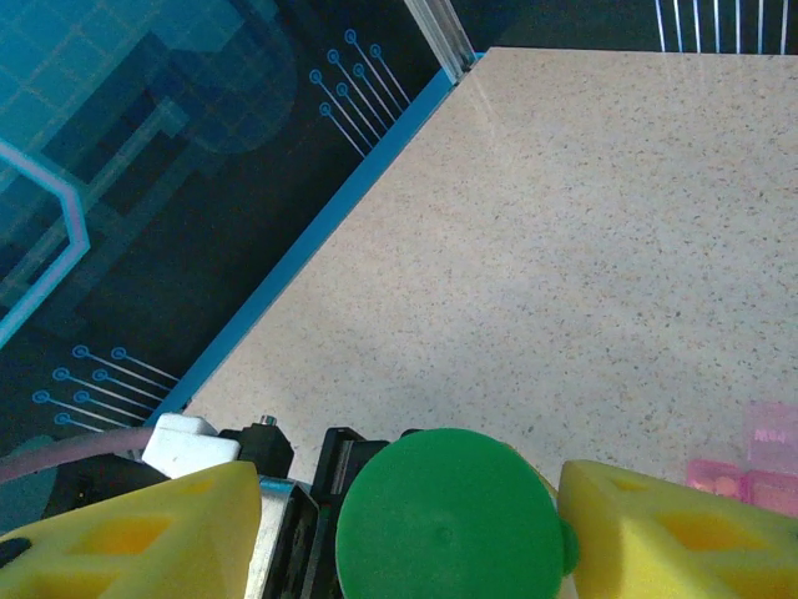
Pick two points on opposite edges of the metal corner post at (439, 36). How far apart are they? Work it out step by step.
Real span ≈ 5.1 cm
Edges: (428, 43), (460, 25)
Span in pixels = √((460 − 428)² + (43 − 25)²) = 37 px
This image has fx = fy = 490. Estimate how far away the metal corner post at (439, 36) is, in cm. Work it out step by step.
Distance from the camera = focal length × real span ÷ span in pixels = 490 × 5.1 ÷ 37 = 67.5 cm
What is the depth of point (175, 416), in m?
0.154
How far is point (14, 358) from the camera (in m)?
0.564
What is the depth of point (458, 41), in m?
0.721
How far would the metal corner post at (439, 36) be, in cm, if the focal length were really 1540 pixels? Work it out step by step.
Distance from the camera = focal length × real span ÷ span in pixels = 1540 × 5.1 ÷ 37 = 212.3 cm
